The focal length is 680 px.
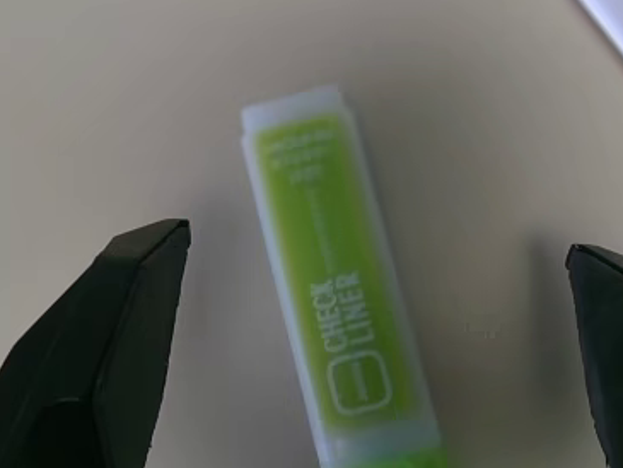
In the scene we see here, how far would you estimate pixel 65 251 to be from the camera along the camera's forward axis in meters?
0.16

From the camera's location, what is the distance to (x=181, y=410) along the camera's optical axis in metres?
0.15

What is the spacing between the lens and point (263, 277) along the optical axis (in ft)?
0.49

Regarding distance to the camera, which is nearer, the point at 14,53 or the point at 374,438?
the point at 374,438

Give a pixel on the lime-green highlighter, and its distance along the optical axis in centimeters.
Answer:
[342,306], 13.4 centimeters

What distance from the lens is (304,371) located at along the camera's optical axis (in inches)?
5.35

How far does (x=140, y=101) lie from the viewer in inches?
6.20

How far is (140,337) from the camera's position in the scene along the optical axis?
0.316 feet

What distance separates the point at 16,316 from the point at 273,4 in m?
0.09

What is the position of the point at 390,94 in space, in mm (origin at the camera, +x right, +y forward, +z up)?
(17, 148, 31)

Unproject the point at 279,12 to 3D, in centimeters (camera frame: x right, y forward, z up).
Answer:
(-0.7, 15.4, 5.1)

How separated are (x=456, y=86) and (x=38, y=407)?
4.24 inches

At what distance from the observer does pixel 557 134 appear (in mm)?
142

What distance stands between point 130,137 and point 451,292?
3.19 inches

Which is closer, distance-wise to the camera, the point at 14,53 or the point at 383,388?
the point at 383,388

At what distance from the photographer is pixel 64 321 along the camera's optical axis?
0.09 m
